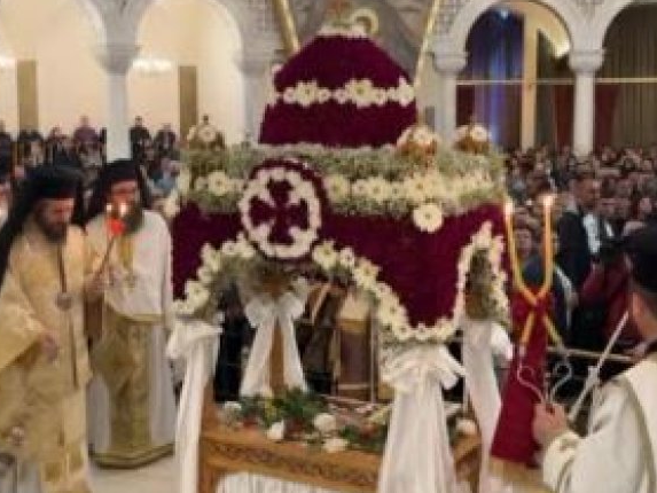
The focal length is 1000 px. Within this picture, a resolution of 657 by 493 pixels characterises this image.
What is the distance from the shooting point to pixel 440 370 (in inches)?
137

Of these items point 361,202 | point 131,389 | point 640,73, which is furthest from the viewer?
point 640,73

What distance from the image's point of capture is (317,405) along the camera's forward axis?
4.22m

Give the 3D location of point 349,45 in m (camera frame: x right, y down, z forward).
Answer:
(0.07, -0.73, 3.61)

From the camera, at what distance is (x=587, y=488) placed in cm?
244

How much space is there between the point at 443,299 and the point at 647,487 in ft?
3.73

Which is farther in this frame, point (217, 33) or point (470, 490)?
point (217, 33)

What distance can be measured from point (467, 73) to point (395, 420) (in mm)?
19408

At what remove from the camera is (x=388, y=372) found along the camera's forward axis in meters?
3.51

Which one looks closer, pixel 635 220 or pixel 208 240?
pixel 208 240

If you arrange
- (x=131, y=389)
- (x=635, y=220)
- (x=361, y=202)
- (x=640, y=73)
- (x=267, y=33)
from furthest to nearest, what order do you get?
(x=640, y=73) → (x=267, y=33) → (x=635, y=220) → (x=131, y=389) → (x=361, y=202)

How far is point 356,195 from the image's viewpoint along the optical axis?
342 centimetres

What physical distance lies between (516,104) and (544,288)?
19680 mm

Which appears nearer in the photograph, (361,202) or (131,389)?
(361,202)

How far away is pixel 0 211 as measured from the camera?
18.9 ft

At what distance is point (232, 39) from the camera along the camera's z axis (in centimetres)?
2017

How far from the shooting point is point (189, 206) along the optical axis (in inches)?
151

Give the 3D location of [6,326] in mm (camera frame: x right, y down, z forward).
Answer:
(-1532, 378, 4789)

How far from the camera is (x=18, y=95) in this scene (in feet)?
66.7

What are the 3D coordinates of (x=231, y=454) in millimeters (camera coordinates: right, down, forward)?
(-379, 807, 3932)

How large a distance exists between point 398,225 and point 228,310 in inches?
142

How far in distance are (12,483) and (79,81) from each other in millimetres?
16818

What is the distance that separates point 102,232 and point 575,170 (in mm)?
9167
